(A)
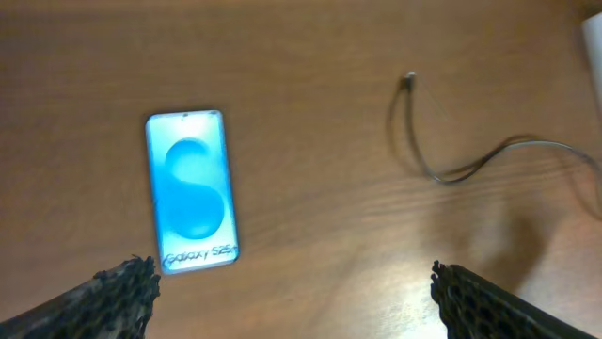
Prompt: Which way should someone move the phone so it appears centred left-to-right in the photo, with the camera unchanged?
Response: Right.

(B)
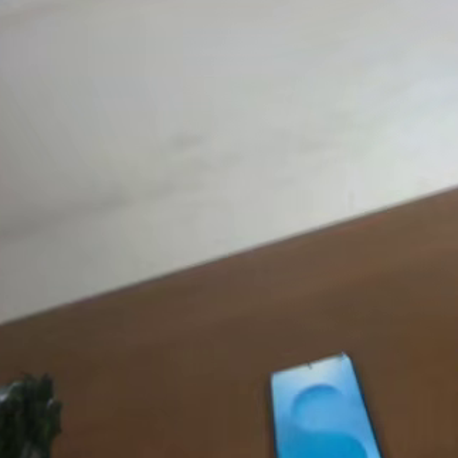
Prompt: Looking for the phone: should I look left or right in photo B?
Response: Right.

